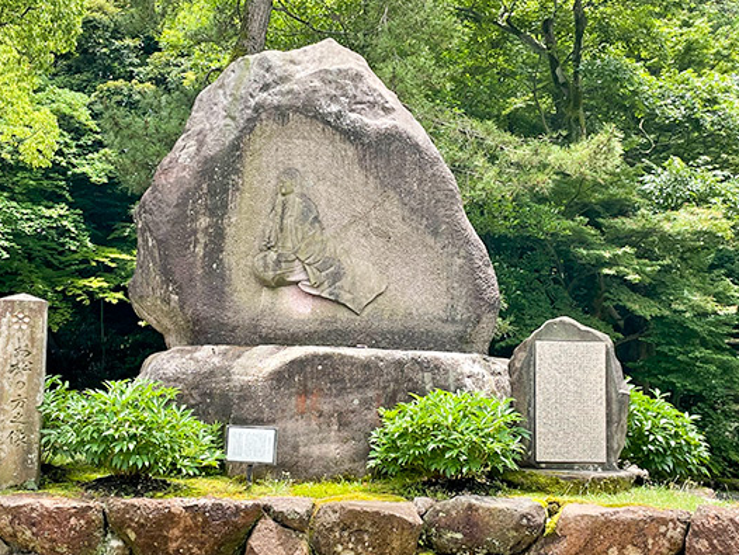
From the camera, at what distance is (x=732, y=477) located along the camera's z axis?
1486cm

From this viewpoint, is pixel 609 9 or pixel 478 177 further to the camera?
pixel 609 9

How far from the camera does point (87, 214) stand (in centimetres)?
1838

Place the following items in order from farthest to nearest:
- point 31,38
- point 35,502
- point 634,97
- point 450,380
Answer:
point 634,97, point 31,38, point 450,380, point 35,502

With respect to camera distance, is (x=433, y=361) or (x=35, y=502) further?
(x=433, y=361)

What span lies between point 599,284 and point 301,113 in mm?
8280

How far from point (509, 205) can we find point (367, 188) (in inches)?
233

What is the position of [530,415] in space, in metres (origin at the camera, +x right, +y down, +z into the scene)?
(1.03, 0.88, 6.05)

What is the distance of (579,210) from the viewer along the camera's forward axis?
44.7 feet

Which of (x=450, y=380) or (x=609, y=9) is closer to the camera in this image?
(x=450, y=380)

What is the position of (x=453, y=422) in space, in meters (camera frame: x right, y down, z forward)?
(0.50, 0.87, 5.64)

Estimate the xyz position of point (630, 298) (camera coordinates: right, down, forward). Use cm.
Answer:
(361, 29, 1299)

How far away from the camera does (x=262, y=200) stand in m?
6.77

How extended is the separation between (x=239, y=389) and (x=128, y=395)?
723mm

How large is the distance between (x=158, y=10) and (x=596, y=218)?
682 centimetres

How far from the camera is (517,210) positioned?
41.5ft

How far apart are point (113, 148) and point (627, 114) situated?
790 centimetres

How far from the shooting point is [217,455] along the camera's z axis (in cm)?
572

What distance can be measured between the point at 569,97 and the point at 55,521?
11768mm

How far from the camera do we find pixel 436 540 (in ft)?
16.8

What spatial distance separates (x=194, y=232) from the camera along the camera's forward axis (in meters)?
6.68

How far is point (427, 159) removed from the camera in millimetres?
7017

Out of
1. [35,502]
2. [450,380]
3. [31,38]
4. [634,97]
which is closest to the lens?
[35,502]
